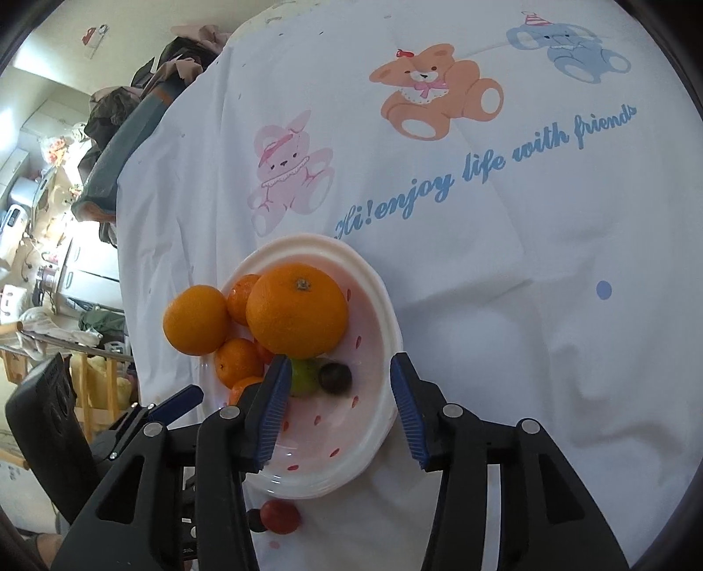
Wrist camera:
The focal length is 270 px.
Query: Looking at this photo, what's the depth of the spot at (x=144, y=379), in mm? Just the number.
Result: 301
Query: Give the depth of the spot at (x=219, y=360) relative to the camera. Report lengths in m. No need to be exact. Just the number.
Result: 0.20
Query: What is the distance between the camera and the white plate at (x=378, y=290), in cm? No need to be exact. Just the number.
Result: 15
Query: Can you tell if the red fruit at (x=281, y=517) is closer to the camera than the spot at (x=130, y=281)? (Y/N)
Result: Y
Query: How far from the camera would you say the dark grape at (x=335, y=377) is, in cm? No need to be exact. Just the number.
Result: 17
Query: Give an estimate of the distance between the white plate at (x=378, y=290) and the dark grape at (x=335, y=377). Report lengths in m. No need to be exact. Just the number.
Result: 0.06
